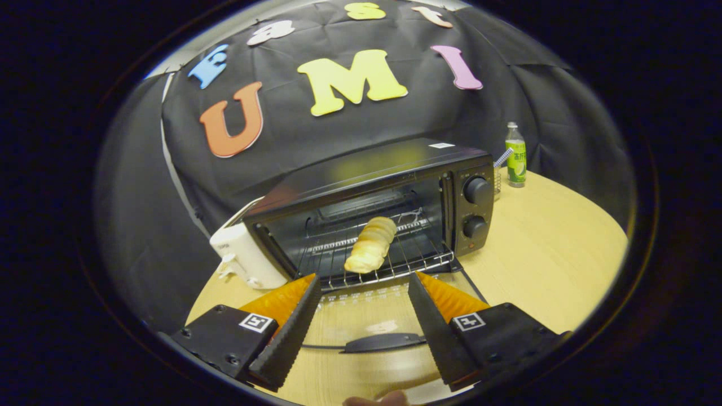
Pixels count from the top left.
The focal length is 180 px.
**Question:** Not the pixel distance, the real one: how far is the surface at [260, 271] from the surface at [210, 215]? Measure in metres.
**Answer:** 0.638 metres

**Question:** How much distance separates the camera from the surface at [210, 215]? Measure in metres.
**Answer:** 0.628 metres

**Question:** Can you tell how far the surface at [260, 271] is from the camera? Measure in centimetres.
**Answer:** 27.8 centimetres

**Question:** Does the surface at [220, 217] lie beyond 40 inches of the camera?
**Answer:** no

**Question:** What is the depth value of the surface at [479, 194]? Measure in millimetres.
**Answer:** 185 millimetres

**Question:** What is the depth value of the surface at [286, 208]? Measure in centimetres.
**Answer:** 18.8 centimetres

